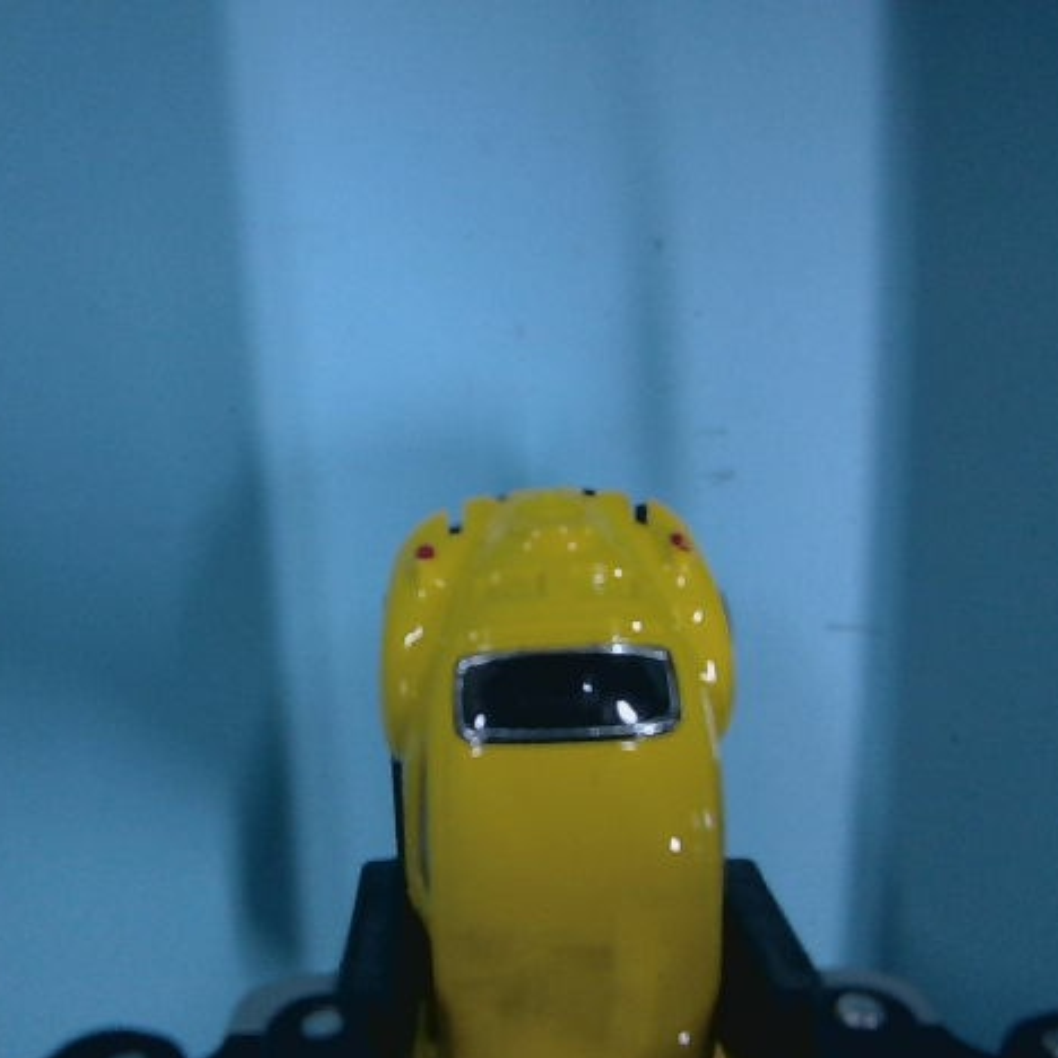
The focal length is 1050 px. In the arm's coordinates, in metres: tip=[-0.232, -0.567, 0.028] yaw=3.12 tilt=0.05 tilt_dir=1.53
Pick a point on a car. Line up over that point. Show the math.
Car: pixel (554, 643)
Going straight down, the gripper lands at: (561, 928)
Offset right in the image ≈ -0.003 m
Offset up in the image ≈ 0.051 m
Image right, in the arm's axes = (cos(yaw), sin(yaw)) = (cos(3.12), sin(3.12)) = (-1.000, 0.022)
Image up, in the arm's axes = (-sin(yaw), cos(yaw)) = (-0.022, -1.000)
Move = offset right * image right + offset up * image up = -0.003 * (-1.000, 0.022) + 0.051 * (-0.022, -1.000) = (0.002, -0.051) m
Goal = tip + move = (-0.232, -0.567) + (0.002, -0.051) = (-0.230, -0.618) m
Distance to move = sqrt(0.002^2 + (-0.051)^2) = 0.051 m
Lined up before moving (within 0.02 m)? 0.051 >= 0.02, so no
